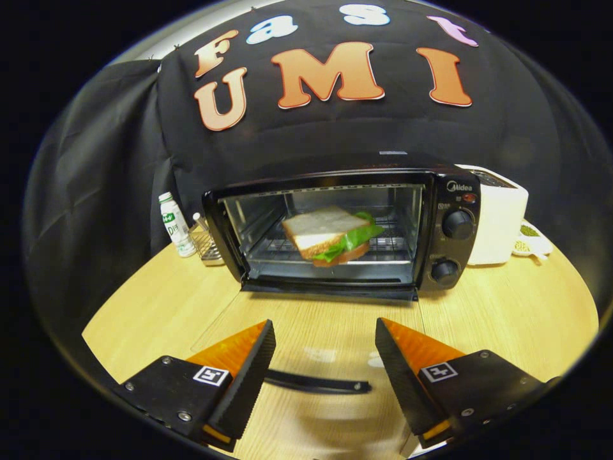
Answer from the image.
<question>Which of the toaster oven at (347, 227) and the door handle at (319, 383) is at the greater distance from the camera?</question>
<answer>toaster oven</answer>
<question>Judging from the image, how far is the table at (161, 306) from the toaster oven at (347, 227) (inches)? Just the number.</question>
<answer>16.2</answer>
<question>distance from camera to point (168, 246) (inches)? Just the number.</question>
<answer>22.8</answer>
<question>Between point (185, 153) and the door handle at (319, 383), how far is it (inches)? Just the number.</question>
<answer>41.1</answer>
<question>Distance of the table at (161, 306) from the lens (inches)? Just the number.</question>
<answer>13.1</answer>
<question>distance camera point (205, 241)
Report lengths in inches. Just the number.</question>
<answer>18.1</answer>
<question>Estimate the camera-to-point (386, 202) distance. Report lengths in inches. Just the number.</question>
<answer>16.0</answer>
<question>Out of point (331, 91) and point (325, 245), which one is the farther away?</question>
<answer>point (331, 91)</answer>
